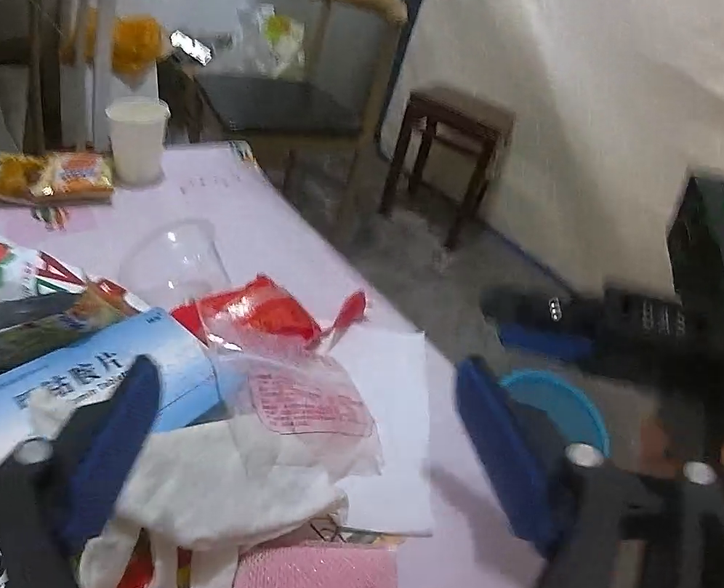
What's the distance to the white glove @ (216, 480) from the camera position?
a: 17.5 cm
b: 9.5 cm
a
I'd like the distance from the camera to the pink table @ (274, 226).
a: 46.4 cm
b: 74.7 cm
a
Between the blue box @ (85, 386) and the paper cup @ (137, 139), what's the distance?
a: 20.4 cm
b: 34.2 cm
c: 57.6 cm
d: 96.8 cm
b
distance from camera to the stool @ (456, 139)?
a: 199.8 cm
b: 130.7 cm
b
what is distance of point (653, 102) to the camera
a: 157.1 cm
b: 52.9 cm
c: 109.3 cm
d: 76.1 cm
c
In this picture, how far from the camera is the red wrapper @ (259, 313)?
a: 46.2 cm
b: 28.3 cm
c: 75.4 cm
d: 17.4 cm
b
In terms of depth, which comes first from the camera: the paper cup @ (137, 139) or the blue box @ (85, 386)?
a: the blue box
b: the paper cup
a
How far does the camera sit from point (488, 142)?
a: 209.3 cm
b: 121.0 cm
b
